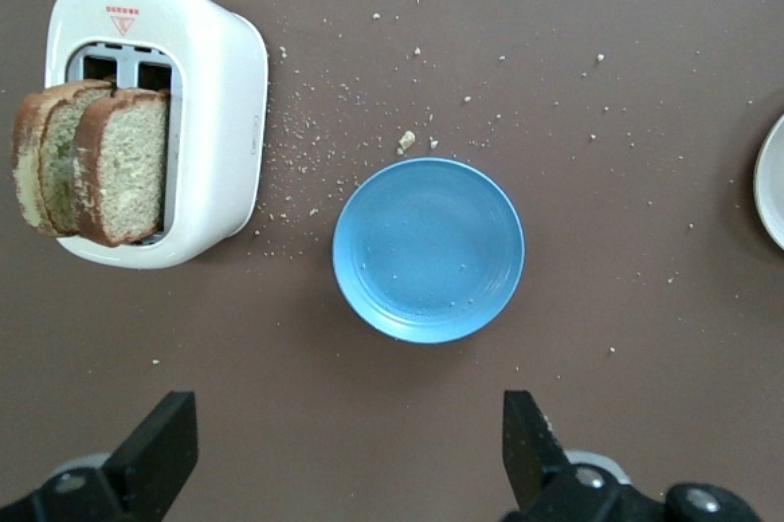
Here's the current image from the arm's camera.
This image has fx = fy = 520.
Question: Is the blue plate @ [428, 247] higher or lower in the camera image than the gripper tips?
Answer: higher

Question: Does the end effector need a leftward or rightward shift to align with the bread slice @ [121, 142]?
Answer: left

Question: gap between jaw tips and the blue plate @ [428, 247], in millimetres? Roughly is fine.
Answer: approximately 397 mm

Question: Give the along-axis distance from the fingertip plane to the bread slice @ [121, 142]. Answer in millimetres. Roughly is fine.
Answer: approximately 187 mm

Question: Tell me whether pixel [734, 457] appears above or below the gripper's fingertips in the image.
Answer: below

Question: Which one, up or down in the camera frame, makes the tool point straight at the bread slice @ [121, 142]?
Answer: up

